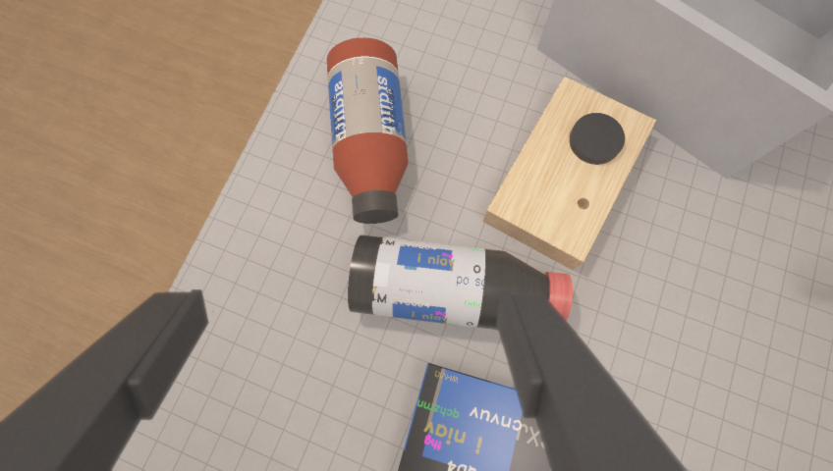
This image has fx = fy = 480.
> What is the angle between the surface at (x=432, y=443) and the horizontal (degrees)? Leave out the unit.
0
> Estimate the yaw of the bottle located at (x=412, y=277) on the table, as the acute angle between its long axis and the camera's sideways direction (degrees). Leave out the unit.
7
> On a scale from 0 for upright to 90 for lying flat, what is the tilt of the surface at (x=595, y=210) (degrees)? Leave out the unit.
90
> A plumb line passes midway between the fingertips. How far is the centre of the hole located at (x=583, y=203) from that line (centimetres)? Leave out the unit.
15
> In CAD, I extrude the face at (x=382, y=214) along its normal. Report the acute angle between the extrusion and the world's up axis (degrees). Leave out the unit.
89
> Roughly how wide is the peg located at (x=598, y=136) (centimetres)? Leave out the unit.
3
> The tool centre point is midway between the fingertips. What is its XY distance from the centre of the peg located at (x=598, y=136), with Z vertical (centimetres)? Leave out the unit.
19
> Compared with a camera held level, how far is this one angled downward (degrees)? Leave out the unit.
75
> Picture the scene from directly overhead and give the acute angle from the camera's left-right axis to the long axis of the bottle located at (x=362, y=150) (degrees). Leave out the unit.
84
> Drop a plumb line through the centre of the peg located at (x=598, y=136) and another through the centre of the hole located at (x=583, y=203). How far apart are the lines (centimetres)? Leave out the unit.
5
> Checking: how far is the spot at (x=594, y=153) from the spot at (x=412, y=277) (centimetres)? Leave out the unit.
15
